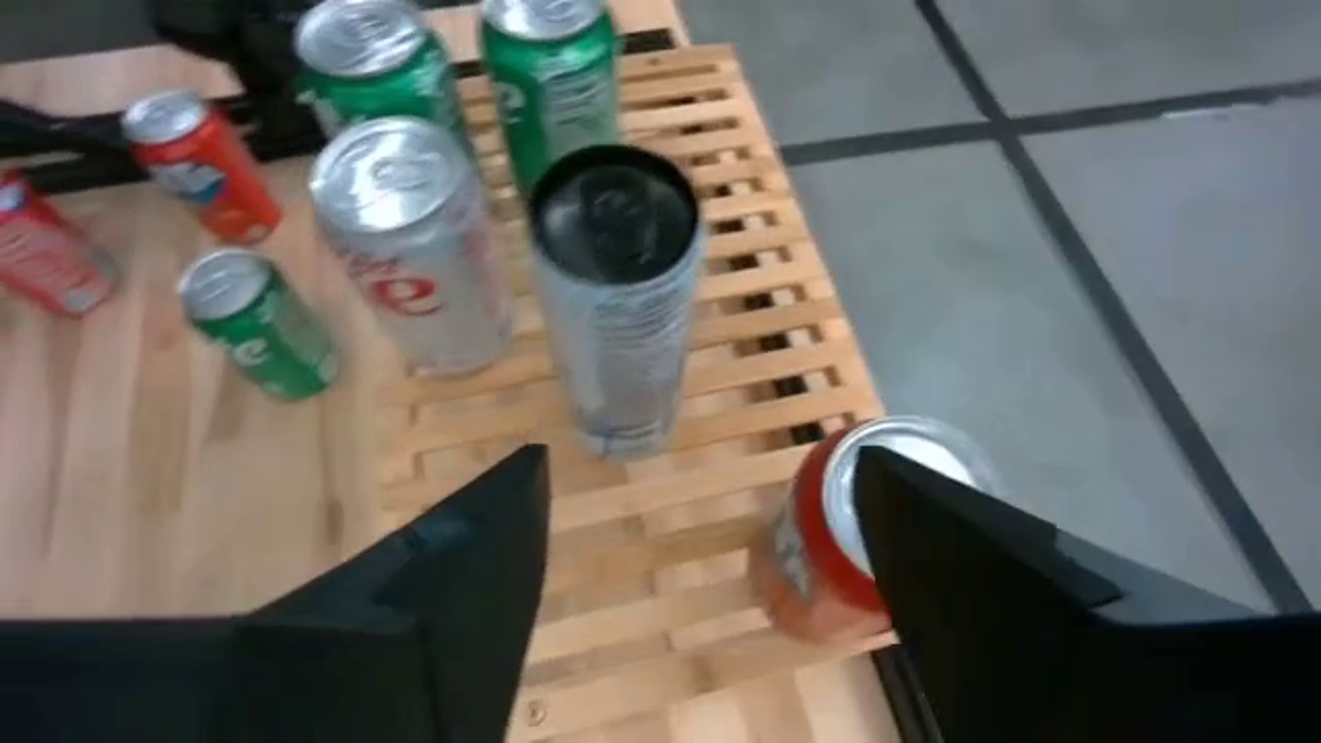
With focus locked on the silver can seen at <397, 184>, does the red soda can seen at <56, 269> sit behind the focus or in front of the focus?
Answer:
behind the focus
If the arm must stay on the far side of the red soda can seen at <56, 269> from the lid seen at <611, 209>, which side of the red soda can seen at <56, 269> should it be on, right or left?
Answer:
left
To tow the red soda can seen at <56, 269> over to the lid, which way should the robot drag it, right or left?
Answer:
right
Panning which way, left or right, would bring the silver can seen at <397, 184> through the centre of the view before it exits?
Answer:
left
After exchanging the positions of the red soda can seen at <56, 269> and the silver can seen at <397, 184>, would the camera see the silver can seen at <397, 184> as the more distant of the two?
Answer:
yes
